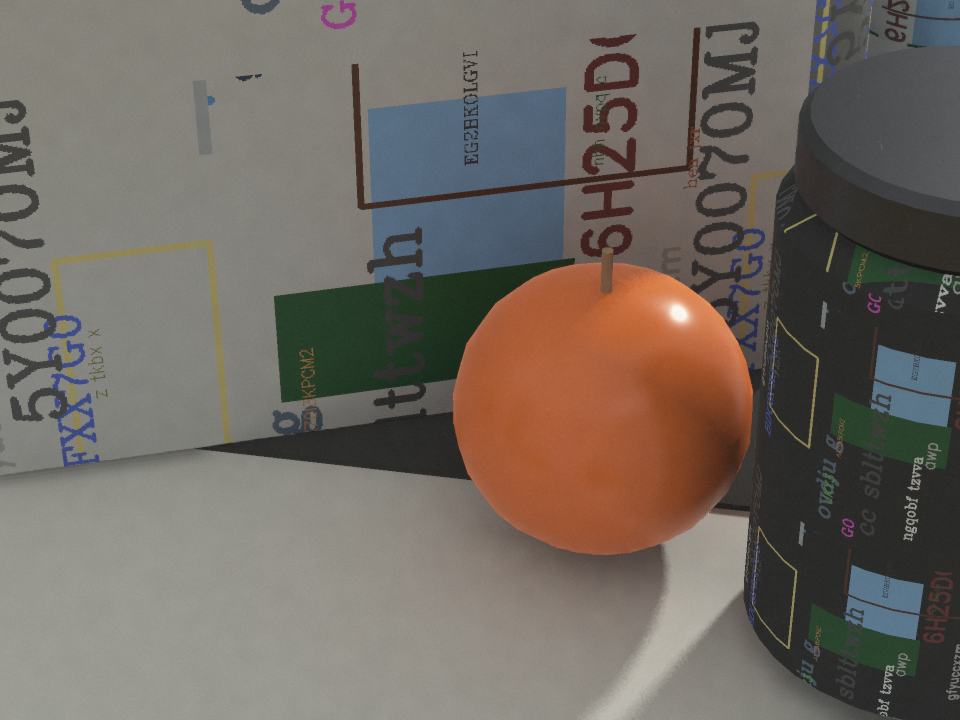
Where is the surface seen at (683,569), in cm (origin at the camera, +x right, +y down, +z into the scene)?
(4.6, 4.8, 47.2)

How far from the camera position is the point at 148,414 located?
0.50 metres

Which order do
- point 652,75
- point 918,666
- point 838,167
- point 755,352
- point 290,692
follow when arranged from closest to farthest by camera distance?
1. point 838,167
2. point 918,666
3. point 290,692
4. point 652,75
5. point 755,352

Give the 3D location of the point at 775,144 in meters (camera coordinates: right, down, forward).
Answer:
(0.071, -0.052, 0.499)

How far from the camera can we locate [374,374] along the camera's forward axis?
1.668 ft

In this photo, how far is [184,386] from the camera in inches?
19.59

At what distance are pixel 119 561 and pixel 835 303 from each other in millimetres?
185

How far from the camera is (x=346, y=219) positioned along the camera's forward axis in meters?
0.48

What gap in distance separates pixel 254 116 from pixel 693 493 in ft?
0.42

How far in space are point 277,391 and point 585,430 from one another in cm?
10.0

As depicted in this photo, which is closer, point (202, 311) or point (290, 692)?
point (290, 692)

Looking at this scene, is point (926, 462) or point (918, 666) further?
point (918, 666)

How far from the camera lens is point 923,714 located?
41.8cm

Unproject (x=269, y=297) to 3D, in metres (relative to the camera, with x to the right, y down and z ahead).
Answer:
(-0.050, -0.015, 0.490)

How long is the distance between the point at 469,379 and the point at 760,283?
10.1 centimetres

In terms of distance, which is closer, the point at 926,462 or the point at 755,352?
the point at 926,462

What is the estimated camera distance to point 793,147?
0.50 m

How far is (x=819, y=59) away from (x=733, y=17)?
0.12 metres

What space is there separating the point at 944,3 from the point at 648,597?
0.895 ft

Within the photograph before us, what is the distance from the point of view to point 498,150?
0.48 metres

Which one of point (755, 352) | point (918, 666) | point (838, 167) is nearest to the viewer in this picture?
point (838, 167)

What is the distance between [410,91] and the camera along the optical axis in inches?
18.45

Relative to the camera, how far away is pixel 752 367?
53.5 cm
